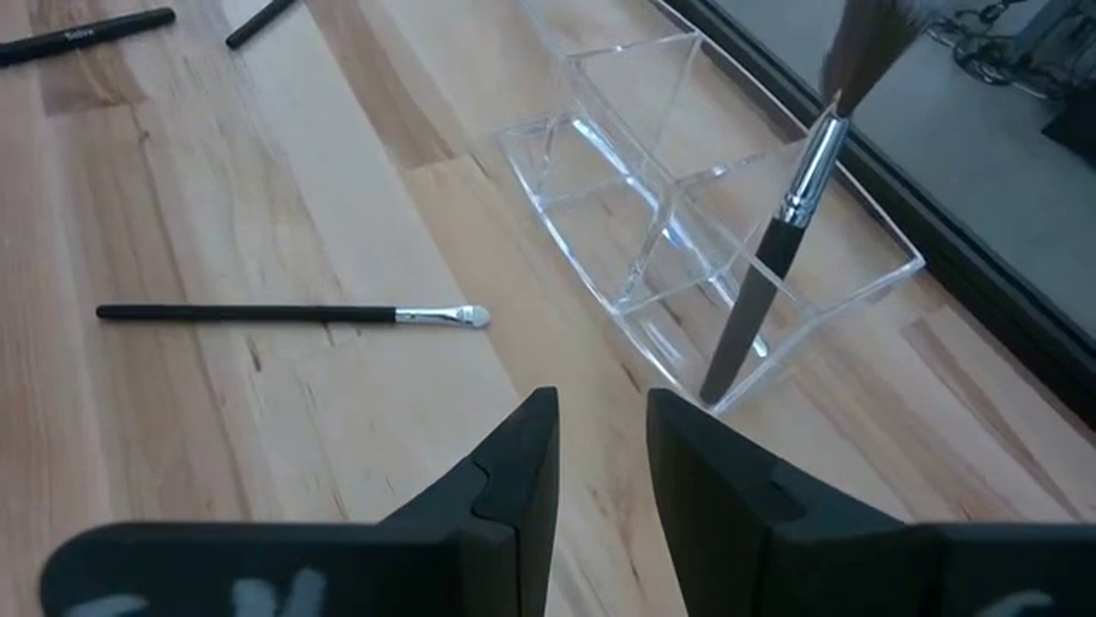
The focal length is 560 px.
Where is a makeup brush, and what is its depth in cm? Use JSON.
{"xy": [869, 52], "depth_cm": 15.2}
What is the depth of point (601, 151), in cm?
29.5
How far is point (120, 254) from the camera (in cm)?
21.4
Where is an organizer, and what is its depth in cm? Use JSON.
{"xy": [656, 161], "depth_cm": 29.6}
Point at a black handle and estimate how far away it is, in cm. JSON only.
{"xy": [112, 311], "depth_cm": 19.9}
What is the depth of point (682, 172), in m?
0.30
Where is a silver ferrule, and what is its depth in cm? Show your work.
Pixel: (831, 127)
Edges: (792, 223), (836, 115)
Apparent span = sqrt((836 - 792)^2 + (223 - 115)^2) = 117 px
Real span: about 3.1 cm
Distance from the camera = focal length * real span / apparent span = 560 * 3.1 / 117 = 14.8 cm
